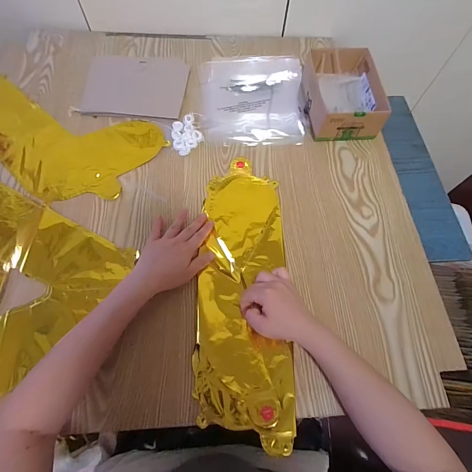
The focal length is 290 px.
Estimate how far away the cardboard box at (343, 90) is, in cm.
57.2
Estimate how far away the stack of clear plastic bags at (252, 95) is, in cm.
61.1
